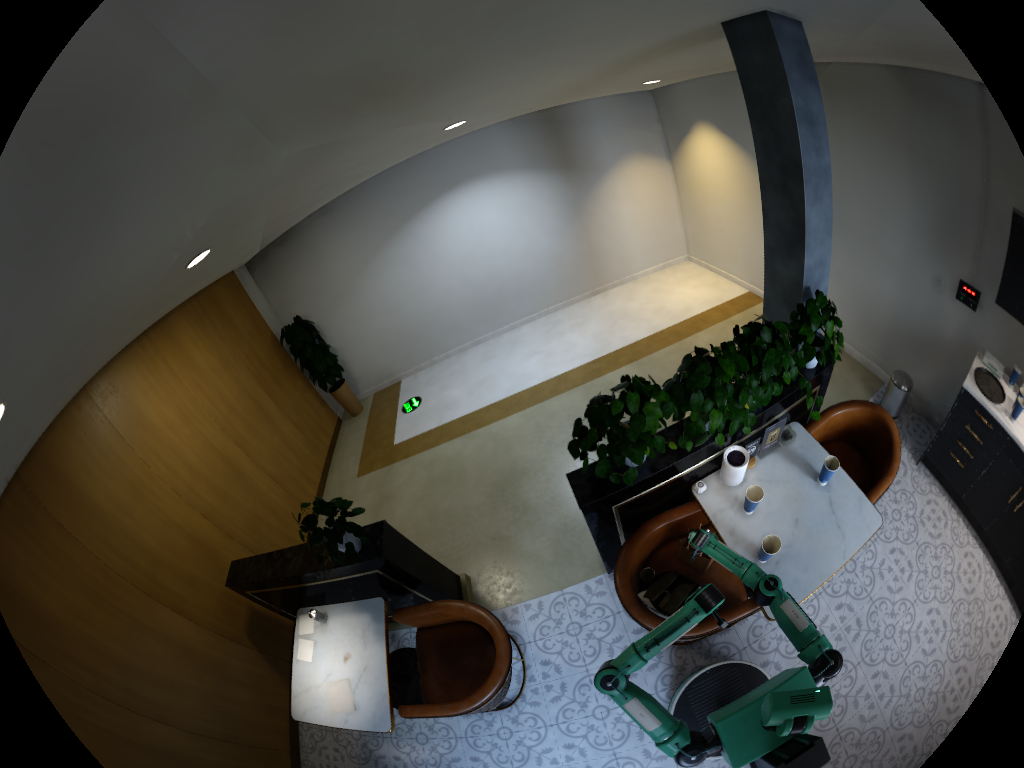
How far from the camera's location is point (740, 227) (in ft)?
10.60

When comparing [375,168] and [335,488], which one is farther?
[335,488]

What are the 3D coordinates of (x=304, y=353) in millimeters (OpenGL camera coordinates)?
(-2740, 403, -3870)

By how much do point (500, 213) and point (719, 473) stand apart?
151.04 inches

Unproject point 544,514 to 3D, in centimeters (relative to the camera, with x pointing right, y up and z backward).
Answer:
(25.4, -102.1, -250.1)

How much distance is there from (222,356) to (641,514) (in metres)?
4.07

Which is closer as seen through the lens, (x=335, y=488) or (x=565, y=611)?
(x=565, y=611)

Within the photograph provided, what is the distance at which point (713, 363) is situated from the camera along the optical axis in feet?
3.91

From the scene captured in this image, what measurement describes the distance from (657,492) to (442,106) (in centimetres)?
251.5

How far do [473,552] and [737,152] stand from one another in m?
4.87

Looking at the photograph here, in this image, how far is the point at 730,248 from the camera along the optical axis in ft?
11.89

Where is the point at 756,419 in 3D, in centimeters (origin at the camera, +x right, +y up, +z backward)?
(117.8, -17.1, -132.5)

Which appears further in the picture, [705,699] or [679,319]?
[679,319]

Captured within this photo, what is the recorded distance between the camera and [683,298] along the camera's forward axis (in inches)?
157.91

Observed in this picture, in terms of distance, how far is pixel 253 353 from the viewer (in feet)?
10.64

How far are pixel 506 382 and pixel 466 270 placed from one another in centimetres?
162.3

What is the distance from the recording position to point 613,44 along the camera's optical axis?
1.07 m

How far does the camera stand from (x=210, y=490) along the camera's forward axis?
2.01 m

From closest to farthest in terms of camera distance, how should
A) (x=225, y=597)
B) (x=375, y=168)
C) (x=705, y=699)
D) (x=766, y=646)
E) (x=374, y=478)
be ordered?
(x=705, y=699) < (x=766, y=646) < (x=225, y=597) < (x=375, y=168) < (x=374, y=478)

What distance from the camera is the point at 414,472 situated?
11.072 ft

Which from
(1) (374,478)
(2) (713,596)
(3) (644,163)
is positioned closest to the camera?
(2) (713,596)

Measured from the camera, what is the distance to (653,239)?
4504 millimetres

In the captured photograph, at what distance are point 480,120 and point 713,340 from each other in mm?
3384
